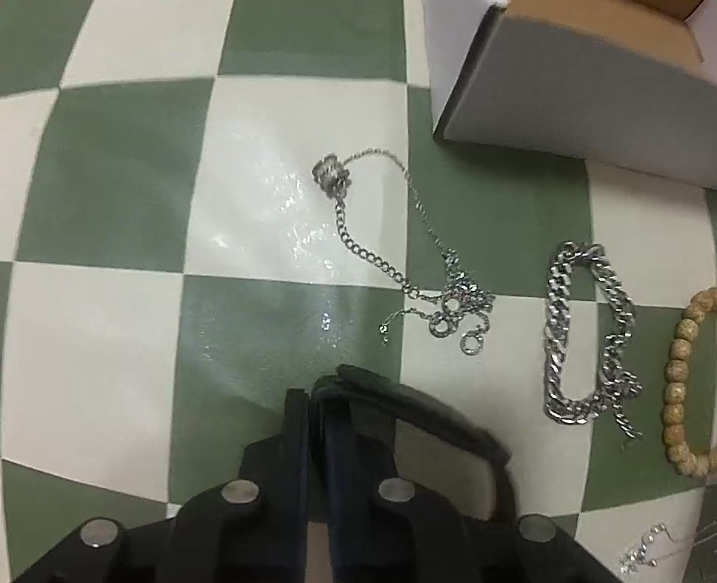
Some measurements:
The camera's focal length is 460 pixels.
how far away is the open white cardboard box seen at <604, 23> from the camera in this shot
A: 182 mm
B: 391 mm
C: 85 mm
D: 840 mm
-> A: 182 mm
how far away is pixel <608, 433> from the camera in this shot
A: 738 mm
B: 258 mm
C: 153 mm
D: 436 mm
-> C: 153 mm
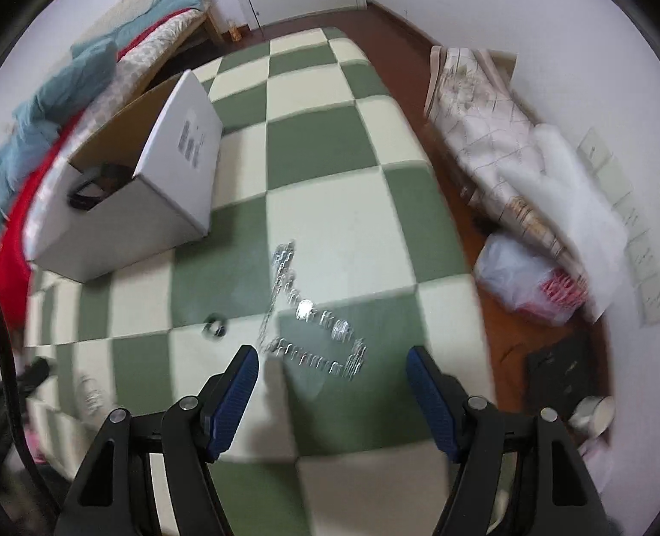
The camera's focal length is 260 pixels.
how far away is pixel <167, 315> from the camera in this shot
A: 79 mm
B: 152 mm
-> B: 152 mm
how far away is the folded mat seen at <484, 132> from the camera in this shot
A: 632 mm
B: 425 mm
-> B: 425 mm
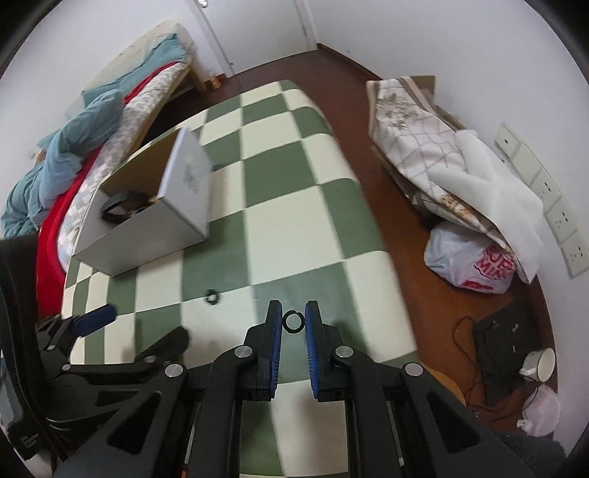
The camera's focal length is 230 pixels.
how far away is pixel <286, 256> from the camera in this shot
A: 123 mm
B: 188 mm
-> B: 188 mm
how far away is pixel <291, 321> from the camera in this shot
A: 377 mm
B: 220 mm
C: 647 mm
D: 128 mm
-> D: 128 mm
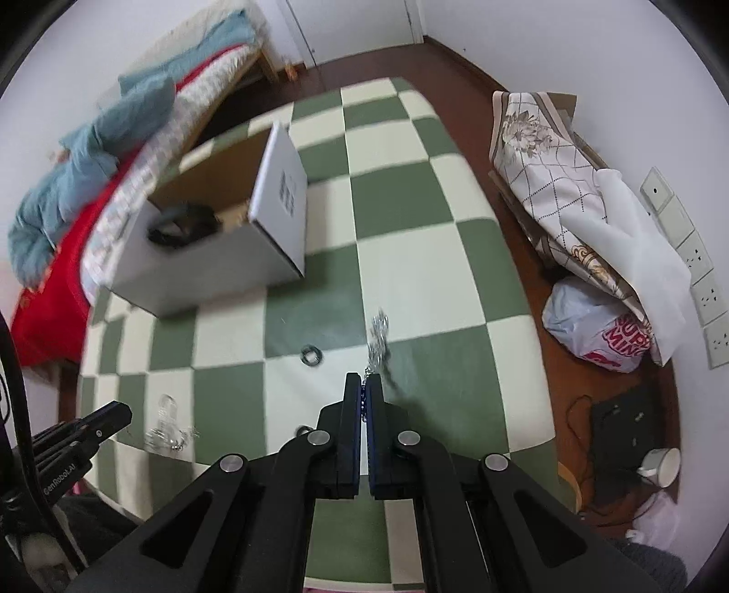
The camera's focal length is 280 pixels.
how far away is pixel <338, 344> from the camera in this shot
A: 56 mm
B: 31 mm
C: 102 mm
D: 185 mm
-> D: 185 mm
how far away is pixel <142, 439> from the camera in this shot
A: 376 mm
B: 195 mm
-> B: 195 mm
